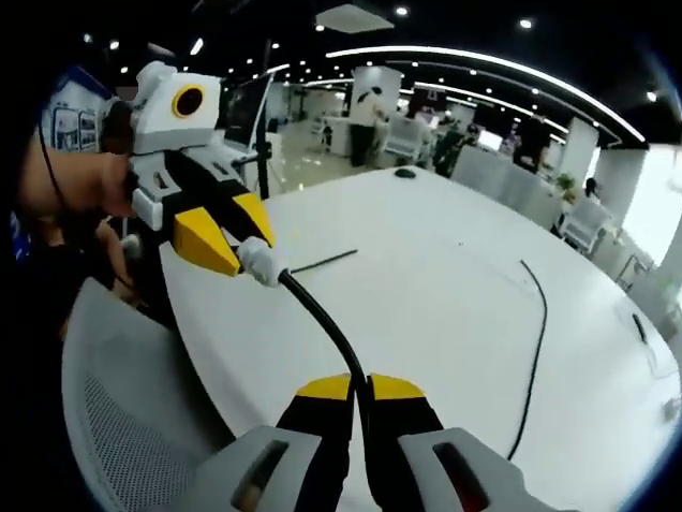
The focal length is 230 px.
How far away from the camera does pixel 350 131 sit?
3622mm

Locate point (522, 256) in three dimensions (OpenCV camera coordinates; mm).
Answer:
(534, -6, 512)

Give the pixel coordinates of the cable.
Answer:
(322, 321)

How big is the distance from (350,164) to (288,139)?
1918 millimetres

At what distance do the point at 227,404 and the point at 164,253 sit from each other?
396 millimetres

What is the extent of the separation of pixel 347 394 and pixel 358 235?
449mm

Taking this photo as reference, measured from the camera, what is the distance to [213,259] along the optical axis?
0.116 metres

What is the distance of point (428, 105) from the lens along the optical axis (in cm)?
283.2

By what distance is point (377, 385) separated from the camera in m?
0.088

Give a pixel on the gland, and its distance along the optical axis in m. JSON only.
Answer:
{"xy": [257, 259], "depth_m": 0.115}

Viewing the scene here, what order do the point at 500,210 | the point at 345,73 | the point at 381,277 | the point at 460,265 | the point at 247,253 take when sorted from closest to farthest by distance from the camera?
the point at 247,253, the point at 381,277, the point at 460,265, the point at 500,210, the point at 345,73

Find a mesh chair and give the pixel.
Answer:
(129, 427)

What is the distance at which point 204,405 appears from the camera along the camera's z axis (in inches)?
8.16

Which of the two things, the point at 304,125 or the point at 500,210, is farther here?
the point at 304,125

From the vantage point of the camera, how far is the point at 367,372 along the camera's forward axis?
26.0 cm

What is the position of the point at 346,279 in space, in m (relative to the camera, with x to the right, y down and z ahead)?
(0.010, 0.042, 0.399)

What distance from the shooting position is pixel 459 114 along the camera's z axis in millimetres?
3800

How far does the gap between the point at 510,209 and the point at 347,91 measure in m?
5.391

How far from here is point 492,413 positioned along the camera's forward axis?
0.196 metres

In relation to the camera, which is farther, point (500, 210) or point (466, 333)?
point (500, 210)
